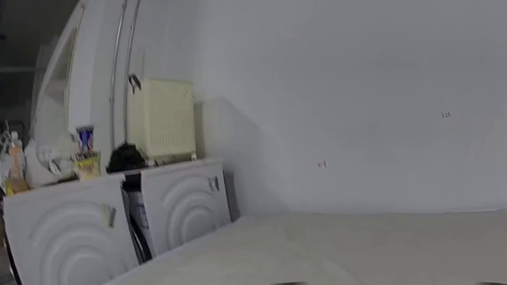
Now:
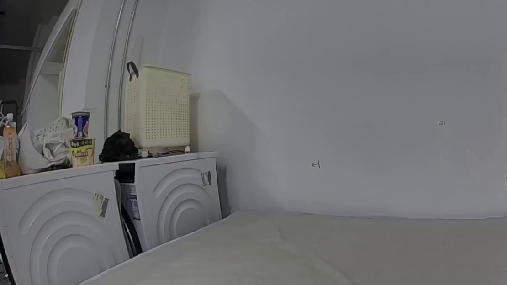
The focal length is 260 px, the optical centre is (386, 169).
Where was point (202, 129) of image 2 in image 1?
[208, 135]
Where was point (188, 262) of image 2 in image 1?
[196, 267]
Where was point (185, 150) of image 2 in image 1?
[191, 157]
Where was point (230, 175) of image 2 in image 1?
[238, 179]
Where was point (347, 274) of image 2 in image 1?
[353, 273]
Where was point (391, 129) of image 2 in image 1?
[395, 125]
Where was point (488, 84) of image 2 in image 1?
[491, 73]
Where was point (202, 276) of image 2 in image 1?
[209, 280]
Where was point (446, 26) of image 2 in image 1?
[444, 17]
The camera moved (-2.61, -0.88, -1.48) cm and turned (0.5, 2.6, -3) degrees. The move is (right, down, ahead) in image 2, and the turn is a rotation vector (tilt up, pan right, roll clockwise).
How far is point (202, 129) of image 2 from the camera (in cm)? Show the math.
Match in image 1: (208, 135)
Lens distortion: too large to triangulate
Depth by eye: about 144.6 cm
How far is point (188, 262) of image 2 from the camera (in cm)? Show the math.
Match in image 1: (196, 267)
Lens distortion: too large to triangulate
Depth by eye: about 64.4 cm
